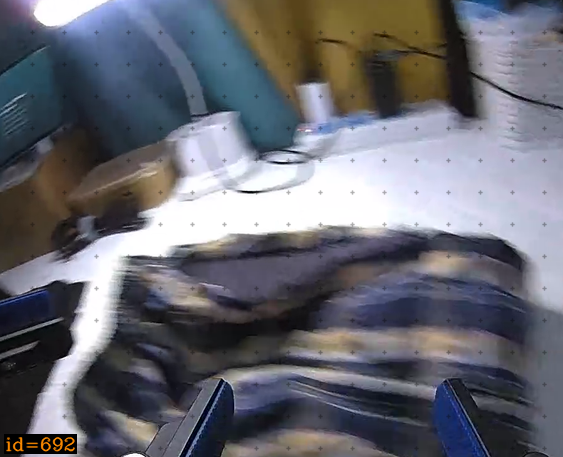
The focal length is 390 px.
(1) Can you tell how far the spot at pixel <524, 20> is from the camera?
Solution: 28 centimeters.
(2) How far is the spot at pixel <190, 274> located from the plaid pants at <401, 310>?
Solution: 12 centimeters.
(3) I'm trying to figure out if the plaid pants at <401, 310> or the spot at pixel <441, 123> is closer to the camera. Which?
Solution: The plaid pants at <401, 310>.
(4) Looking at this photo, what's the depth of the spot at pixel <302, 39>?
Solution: 46 centimeters.
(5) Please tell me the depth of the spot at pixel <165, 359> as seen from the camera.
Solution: 19 centimeters.
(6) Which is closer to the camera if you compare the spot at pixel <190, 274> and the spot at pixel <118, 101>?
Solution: The spot at pixel <190, 274>.
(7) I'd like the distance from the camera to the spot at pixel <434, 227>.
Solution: 28 centimeters.
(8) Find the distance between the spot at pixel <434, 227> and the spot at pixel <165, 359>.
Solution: 22 centimeters.
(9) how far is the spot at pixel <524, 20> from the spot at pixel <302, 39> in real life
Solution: 27 centimeters.
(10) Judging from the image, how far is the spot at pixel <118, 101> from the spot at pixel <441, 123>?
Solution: 45 centimeters.
